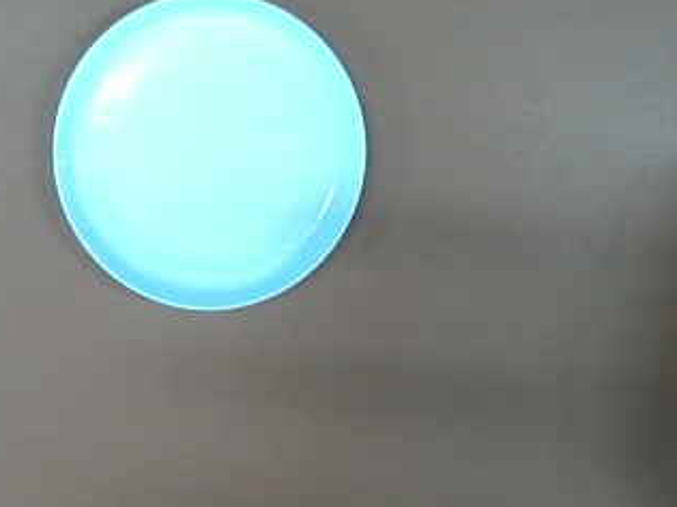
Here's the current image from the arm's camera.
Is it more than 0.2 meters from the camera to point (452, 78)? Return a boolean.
True
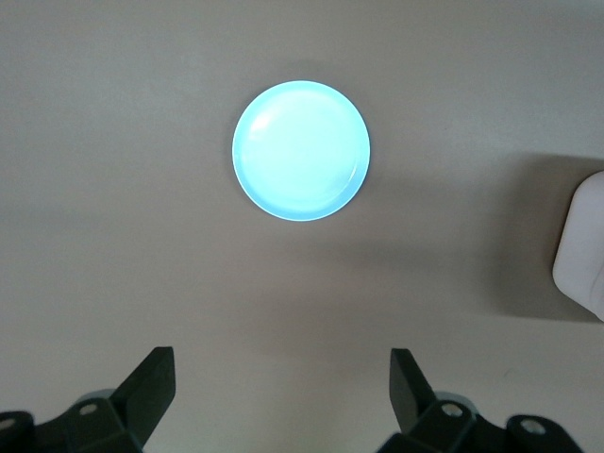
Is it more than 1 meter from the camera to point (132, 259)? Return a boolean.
False
